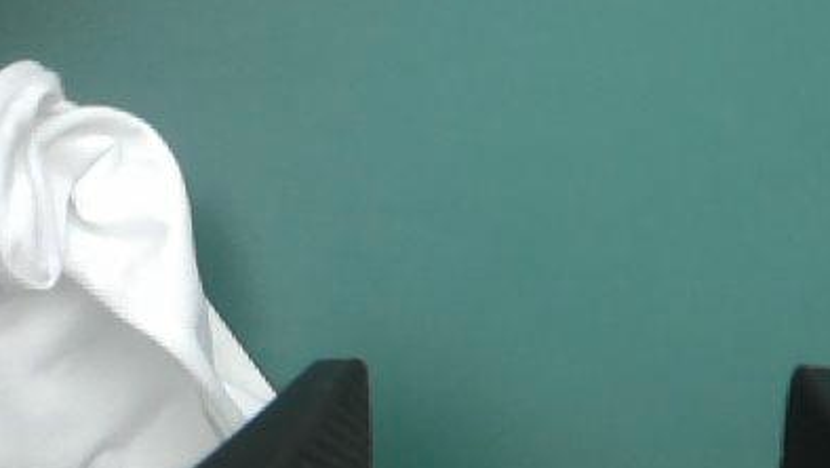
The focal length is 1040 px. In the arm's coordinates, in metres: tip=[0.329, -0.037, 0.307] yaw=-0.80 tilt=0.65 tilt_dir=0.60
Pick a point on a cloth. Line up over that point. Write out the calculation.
Cloth: at (70, 372)
Spot straight below the gripper: (473, 447)
Error right in the picture ≈ -0.117 m
Error up in the picture ≈ 0.019 m
Picture right, in the arm's axes = (cos(yaw), sin(yaw)) = (cos(-0.80), sin(-0.80)) = (0.697, -0.717)
Picture up, in the arm's axes = (-sin(yaw), cos(yaw)) = (0.717, 0.697)
Move = error right × picture right + error up × picture up = -0.117 × (0.697, -0.717) + 0.019 × (0.717, 0.697) = (-0.068, 0.097) m
Target = tip + move = (0.329, -0.037) + (-0.068, 0.097) = (0.261, 0.060) m
Distance to move = √((-0.068)² + 0.097²) = 0.118 m
Lined up to begin with (within 0.02 m)? 0.118 ≥ 0.02, so no
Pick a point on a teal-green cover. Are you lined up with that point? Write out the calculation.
Teal-green cover: at (548, 39)
Spot straight below the gripper: (473, 447)
Error right in the picture ≈ 0.021 m
Error up in the picture ≈ 0.145 m
Picture right, in the arm's axes = (cos(yaw), sin(yaw)) = (cos(-0.80), sin(-0.80)) = (0.697, -0.717)
Picture up, in the arm's axes = (-sin(yaw), cos(yaw)) = (0.717, 0.697)
Move = error right × picture right + error up × picture up = 0.021 × (0.697, -0.717) + 0.145 × (0.717, 0.697) = (0.119, 0.086) m
Target = tip + move = (0.329, -0.037) + (0.119, 0.086) = (0.448, 0.049) m
Distance to move = √(0.119² + 0.086²) = 0.147 m
Lined up (within 0.02 m)? 0.147 ≥ 0.02, so no
